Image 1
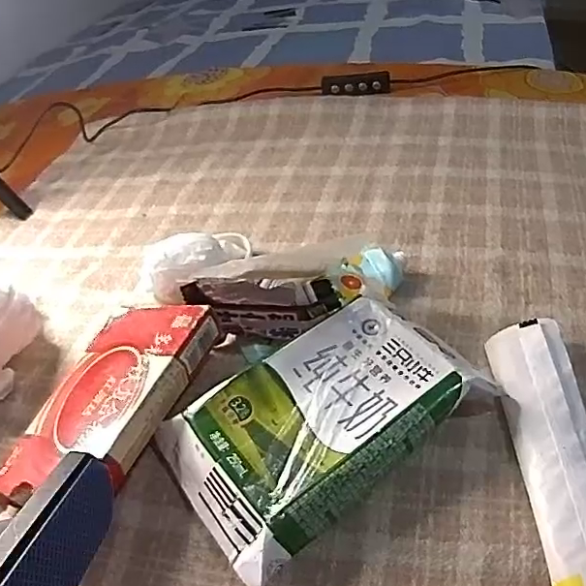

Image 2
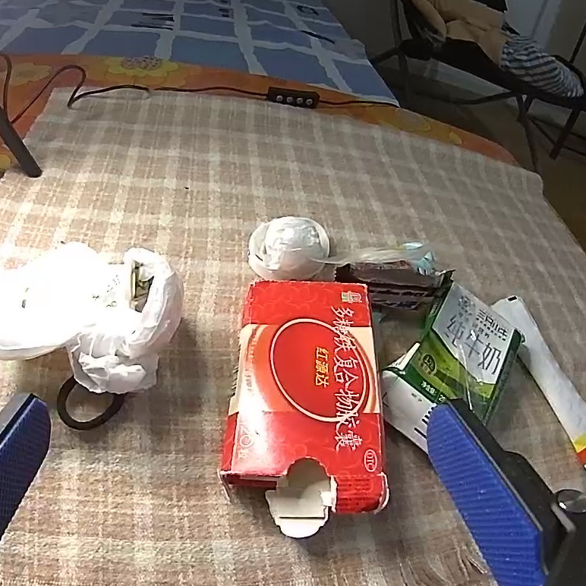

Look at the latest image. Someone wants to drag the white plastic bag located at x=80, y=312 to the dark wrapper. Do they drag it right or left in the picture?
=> Right
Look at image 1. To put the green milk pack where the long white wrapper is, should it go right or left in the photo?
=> Right
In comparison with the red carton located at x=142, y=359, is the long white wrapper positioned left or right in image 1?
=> Right
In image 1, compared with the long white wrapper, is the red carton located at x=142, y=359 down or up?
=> Up
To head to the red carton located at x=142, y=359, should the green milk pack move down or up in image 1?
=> Up
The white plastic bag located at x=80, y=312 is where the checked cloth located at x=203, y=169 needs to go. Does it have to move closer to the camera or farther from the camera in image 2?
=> Closer
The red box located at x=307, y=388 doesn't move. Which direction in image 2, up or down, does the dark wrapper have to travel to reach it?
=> Down
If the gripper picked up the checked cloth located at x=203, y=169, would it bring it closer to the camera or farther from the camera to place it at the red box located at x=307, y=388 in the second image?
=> Closer
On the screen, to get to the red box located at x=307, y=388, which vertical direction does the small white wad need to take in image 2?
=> Down
